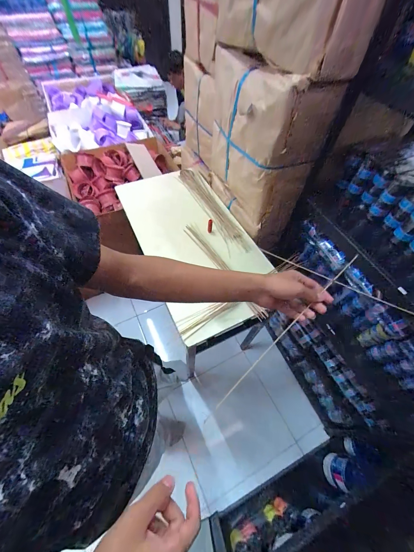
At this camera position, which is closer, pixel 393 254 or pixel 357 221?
pixel 393 254

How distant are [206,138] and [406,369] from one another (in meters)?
1.166

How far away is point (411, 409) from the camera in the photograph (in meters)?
0.771

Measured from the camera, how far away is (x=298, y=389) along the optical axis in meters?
1.273

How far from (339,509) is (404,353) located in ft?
2.045

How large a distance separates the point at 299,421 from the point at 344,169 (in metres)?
1.217

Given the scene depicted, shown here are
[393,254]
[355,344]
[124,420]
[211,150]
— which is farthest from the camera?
[211,150]

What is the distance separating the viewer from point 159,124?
2216mm

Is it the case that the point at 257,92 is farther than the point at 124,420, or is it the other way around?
the point at 257,92

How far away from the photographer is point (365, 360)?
854 mm

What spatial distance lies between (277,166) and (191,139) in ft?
2.390

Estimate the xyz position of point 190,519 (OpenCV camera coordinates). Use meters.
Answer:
(-0.021, 0.302, 0.280)

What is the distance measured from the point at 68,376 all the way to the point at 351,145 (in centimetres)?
86.7

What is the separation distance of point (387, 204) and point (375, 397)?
0.724 m

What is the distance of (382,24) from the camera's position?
0.409 metres

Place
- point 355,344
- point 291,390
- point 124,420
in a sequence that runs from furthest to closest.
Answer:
1. point 291,390
2. point 355,344
3. point 124,420

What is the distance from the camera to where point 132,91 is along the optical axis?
2.029 metres

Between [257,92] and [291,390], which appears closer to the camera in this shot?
[257,92]

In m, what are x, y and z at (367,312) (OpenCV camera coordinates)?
(0.565, 0.129, 0.793)

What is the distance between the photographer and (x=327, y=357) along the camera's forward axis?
100.6cm

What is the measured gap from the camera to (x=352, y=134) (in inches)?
24.88

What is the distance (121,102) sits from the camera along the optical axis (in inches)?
71.19

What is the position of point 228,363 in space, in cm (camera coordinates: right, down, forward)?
(13.4, 55.1, 142.3)
